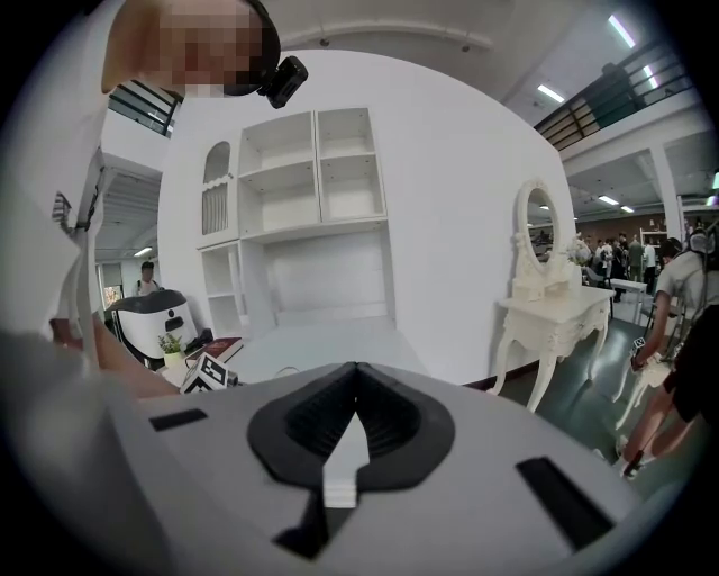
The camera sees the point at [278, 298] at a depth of 102.1 cm.
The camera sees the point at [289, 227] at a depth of 71.6 cm.
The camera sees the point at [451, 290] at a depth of 97.5 cm.
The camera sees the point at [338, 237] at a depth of 97.5 cm.
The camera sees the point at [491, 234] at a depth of 92.4 cm.
